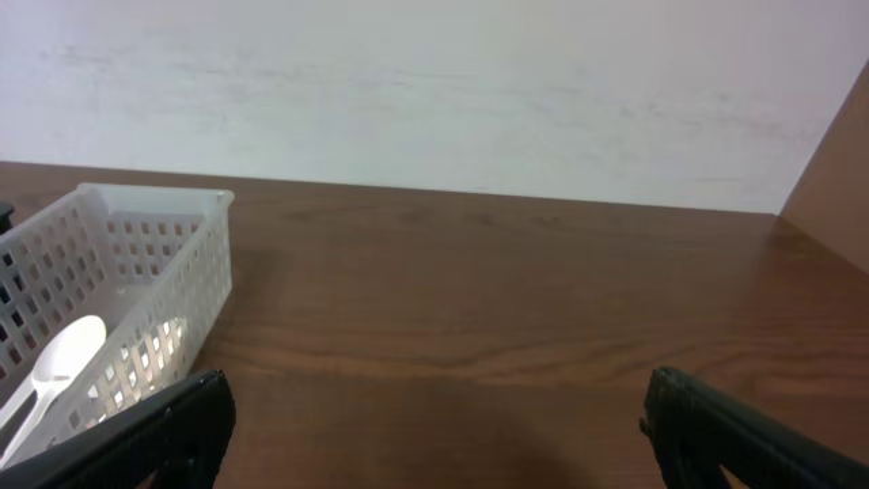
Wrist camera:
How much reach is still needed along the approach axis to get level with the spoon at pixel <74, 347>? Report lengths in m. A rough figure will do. 0.17 meters
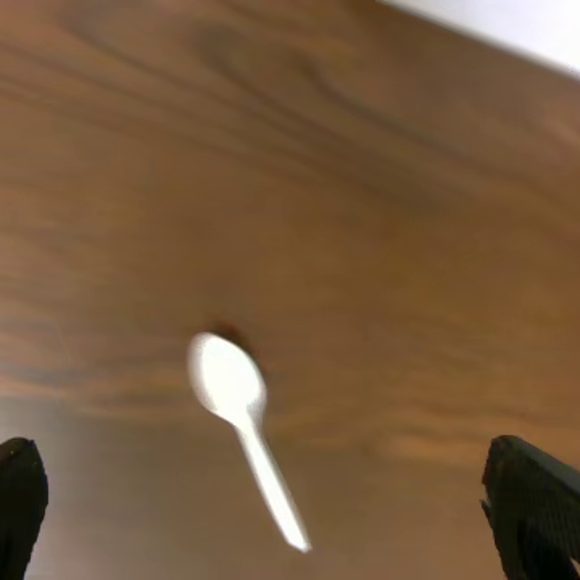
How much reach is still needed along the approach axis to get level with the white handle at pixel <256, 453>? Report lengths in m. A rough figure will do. 0.22 meters
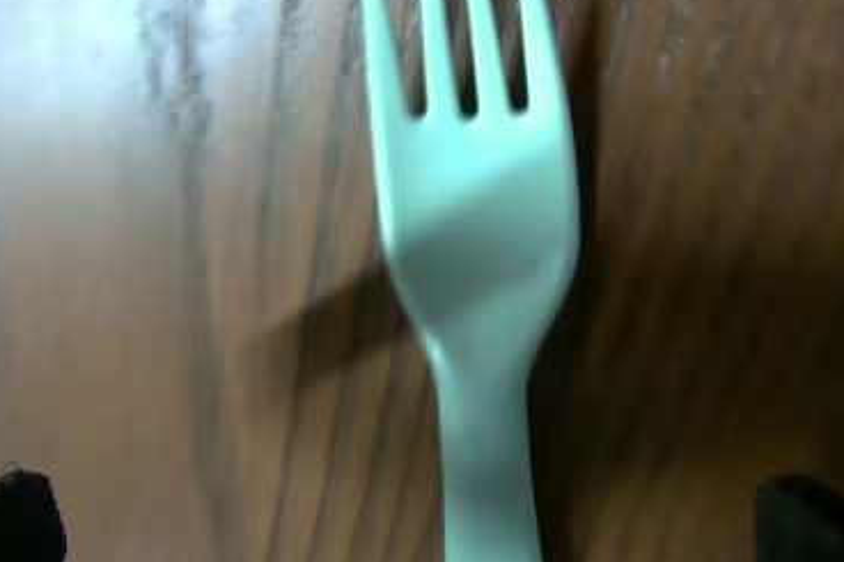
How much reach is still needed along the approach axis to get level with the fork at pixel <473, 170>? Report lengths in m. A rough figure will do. 0.02 meters
